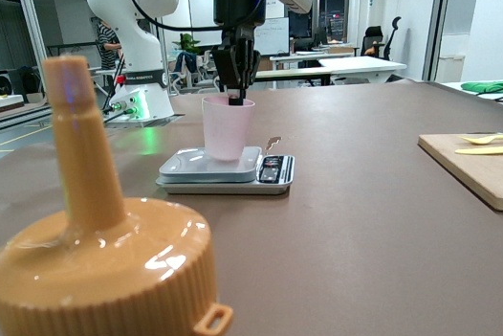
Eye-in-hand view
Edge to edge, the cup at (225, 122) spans 0.068 m.
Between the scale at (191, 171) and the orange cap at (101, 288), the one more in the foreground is the orange cap.
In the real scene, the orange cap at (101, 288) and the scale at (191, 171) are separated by 0.473 m, point to point.
